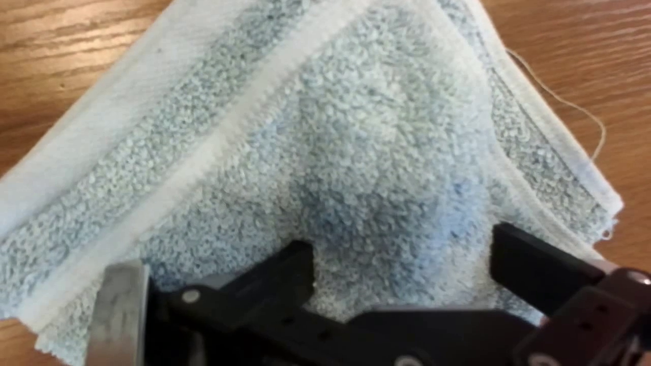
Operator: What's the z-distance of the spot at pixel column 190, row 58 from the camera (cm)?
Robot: ~12 cm.
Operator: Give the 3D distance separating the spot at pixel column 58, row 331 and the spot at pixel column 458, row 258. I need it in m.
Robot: ~0.14 m.
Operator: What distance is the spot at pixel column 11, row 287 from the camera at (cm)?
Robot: ~12 cm.
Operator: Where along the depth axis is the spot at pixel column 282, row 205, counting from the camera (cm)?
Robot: ~13 cm.
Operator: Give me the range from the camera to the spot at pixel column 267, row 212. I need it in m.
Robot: ~0.13 m.
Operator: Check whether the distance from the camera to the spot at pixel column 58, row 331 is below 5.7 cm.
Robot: Nope.
